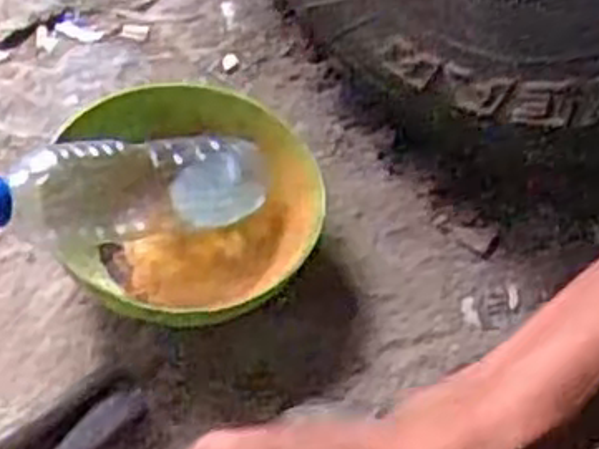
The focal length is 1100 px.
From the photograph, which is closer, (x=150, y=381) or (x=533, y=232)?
(x=150, y=381)

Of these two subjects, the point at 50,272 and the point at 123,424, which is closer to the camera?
the point at 123,424

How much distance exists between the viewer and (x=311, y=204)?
2.521 feet

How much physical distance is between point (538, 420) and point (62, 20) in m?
0.671

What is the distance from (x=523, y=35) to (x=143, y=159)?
249mm

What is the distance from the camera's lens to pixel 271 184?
78.0 centimetres

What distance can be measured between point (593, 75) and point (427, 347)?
234mm

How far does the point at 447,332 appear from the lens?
2.519 ft

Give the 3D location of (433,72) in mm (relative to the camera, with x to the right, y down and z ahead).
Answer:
(83, -96, 712)

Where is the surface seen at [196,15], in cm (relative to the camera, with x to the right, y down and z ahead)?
(-8.7, -17.7, 93.1)

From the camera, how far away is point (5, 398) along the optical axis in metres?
0.730

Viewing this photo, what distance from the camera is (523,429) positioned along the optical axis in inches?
13.97

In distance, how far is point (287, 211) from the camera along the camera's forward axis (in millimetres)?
781

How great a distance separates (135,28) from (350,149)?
22.2cm

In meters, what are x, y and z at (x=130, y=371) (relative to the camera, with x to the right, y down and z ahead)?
(-0.110, 0.096, 0.713)

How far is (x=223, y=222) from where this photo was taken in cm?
76.4

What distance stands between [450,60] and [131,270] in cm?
26.2

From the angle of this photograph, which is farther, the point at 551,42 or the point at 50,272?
the point at 50,272

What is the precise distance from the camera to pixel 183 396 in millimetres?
711

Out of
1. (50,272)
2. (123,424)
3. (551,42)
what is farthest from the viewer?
(50,272)

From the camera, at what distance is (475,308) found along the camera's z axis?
0.771m

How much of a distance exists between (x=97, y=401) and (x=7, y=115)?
10.95 inches

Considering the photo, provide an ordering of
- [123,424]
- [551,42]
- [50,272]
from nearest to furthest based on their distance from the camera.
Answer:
1. [551,42]
2. [123,424]
3. [50,272]
